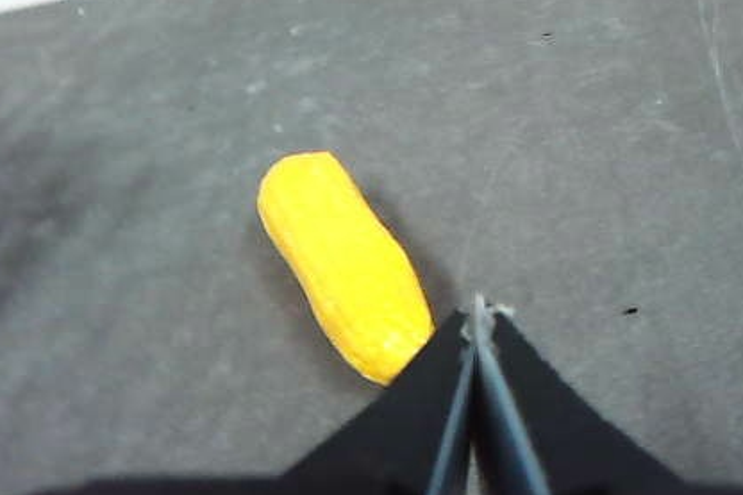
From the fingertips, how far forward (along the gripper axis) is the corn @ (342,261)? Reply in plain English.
The approach-axis offset between the TCP and the corn @ (342,261) is 14.2 centimeters.
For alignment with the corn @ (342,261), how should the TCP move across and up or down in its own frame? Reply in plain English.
The sideways and vertical offset from the gripper's axis to the corn @ (342,261) is 5.0 centimeters to the left and 6.2 centimeters down.
